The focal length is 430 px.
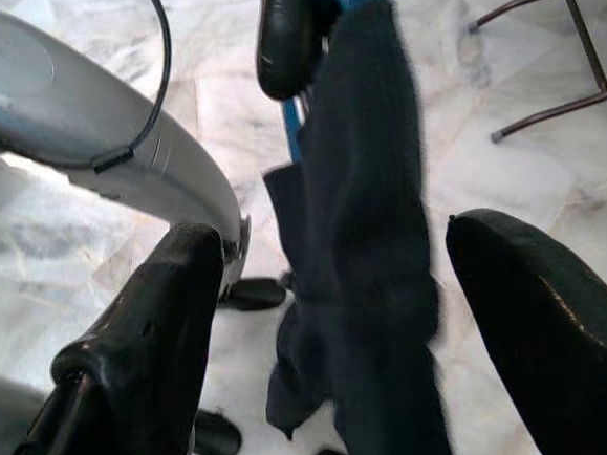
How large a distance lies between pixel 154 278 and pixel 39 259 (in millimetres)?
1046

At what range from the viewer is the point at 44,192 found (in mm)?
1019

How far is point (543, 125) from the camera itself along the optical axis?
1018mm

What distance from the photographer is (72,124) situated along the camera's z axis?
280 mm

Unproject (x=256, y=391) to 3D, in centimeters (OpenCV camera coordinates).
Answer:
(-8.9, 30.7, 79.3)

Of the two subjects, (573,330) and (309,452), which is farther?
(309,452)

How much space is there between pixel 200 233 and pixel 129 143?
9.73 inches

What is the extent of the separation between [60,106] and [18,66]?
0.104 ft

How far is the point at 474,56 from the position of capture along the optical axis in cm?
114.6

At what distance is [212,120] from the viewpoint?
3.536ft

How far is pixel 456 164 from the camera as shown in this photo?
38.94 inches

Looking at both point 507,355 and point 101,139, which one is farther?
point 101,139

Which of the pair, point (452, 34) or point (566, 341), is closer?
point (566, 341)

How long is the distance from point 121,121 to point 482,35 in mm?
1183

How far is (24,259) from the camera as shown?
3.092 feet

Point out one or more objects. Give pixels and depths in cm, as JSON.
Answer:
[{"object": "cloth", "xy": [370, 244], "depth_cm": 9.2}]

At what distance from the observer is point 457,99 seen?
108.0cm

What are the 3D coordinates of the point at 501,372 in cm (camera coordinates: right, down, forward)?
(3.9, 2.8, 8.4)
